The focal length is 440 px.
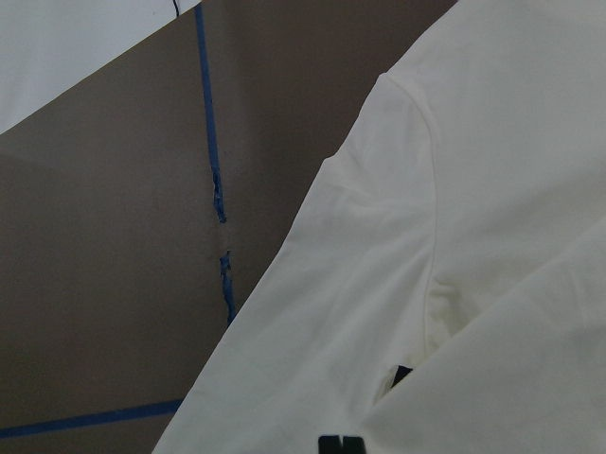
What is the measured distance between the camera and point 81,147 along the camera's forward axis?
1.702 ft

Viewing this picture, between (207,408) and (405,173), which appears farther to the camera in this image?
(207,408)

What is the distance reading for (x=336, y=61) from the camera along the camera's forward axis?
36.4cm

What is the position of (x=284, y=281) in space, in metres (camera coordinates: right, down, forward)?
(-0.015, 0.043, 0.338)

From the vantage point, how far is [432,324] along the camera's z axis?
0.912 ft

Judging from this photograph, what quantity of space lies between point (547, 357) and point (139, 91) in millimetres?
460

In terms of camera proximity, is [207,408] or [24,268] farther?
[24,268]

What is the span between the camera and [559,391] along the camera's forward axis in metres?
0.22

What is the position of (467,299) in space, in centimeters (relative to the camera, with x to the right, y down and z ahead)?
(10.1, 4.6, 27.1)

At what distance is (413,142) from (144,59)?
0.34 meters

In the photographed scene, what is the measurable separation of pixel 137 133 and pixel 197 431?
30.6cm

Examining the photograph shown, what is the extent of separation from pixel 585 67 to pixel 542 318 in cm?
16.0

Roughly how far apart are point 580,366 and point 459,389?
64 mm

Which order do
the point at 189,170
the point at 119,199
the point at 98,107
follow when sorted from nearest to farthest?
the point at 189,170 → the point at 119,199 → the point at 98,107

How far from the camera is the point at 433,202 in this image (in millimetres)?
296

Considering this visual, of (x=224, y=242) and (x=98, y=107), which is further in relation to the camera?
(x=98, y=107)

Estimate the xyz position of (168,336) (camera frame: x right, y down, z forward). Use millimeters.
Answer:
(-120, 98, 386)

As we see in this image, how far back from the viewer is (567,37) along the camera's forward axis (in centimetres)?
27.9

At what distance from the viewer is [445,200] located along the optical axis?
0.29 m

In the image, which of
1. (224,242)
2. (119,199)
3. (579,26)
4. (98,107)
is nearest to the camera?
(579,26)

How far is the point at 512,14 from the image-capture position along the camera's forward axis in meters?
0.30

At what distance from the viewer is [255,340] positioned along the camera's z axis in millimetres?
338

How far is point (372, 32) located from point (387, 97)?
63 mm
